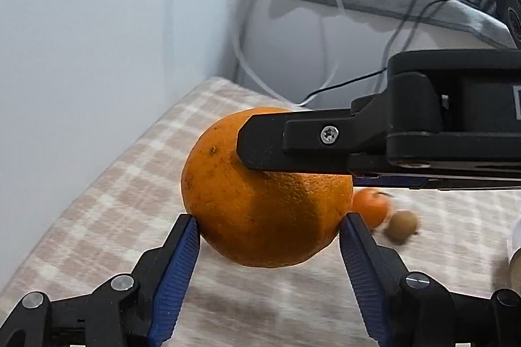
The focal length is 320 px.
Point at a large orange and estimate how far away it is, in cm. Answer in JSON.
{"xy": [263, 219], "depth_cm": 10.9}
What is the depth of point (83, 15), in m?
0.17
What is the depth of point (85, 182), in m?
0.23
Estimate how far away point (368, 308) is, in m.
0.08
